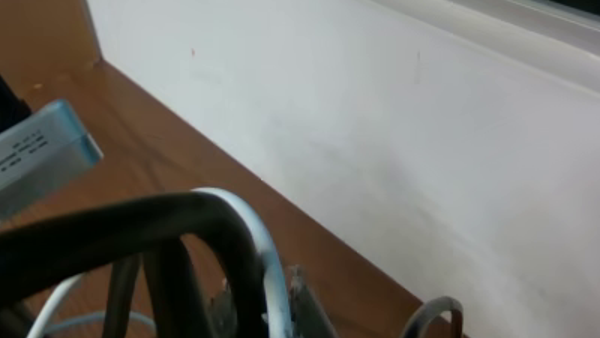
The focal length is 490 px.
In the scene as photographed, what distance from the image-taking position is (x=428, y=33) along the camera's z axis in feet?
1.379

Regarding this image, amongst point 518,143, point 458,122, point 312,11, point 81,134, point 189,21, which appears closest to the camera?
point 81,134

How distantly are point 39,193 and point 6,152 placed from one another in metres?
0.016

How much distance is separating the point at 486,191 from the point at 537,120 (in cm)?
9.4

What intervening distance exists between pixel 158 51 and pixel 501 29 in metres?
0.584

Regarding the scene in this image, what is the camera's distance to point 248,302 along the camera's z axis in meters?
0.085

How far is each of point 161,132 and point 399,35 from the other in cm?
52.6

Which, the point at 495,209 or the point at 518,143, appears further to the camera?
the point at 495,209

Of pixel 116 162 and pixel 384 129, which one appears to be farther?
pixel 116 162

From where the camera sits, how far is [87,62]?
0.980 m

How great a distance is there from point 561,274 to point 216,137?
20.95 inches

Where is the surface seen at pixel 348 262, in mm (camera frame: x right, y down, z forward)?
(64, 125, 667)

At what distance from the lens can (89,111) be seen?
0.881m

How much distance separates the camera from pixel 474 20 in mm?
391

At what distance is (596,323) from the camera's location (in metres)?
0.456

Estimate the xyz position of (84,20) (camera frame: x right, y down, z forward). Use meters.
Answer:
(-0.429, -0.296, 0.927)

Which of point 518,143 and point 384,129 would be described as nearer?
point 518,143

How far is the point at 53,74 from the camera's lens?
0.938 metres

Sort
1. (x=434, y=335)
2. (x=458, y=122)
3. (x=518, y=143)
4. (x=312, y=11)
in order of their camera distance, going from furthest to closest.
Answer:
(x=434, y=335) > (x=312, y=11) > (x=458, y=122) > (x=518, y=143)

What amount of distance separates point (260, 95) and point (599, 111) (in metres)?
0.396

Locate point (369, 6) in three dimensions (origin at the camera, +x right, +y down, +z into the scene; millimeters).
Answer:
(63, -148, 448)

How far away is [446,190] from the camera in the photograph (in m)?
0.499

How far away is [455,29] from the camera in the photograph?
403 mm
